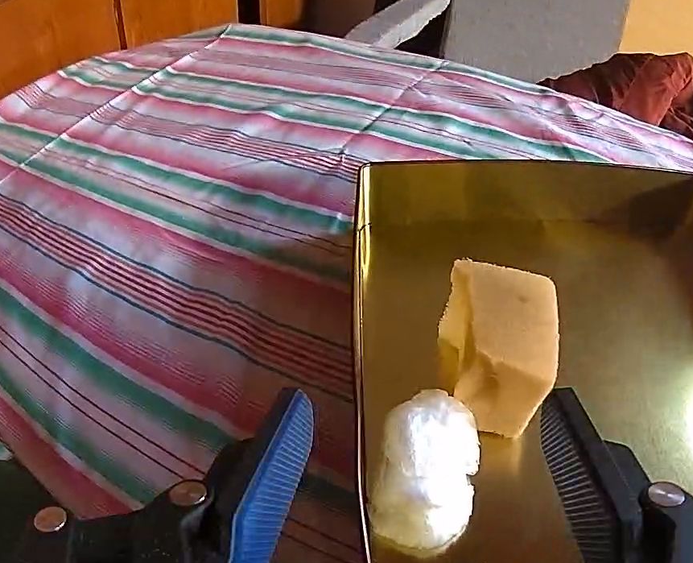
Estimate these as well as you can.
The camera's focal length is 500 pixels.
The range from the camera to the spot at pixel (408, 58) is 58 cm.
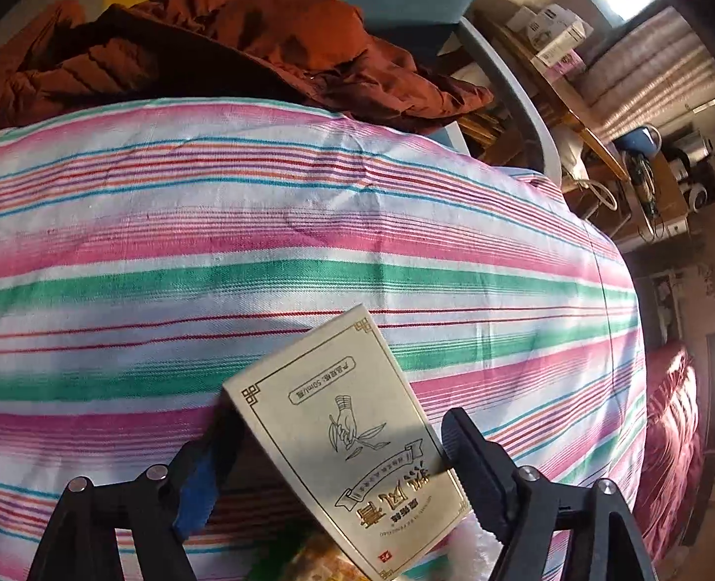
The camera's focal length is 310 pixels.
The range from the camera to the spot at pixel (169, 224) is 12 cm.
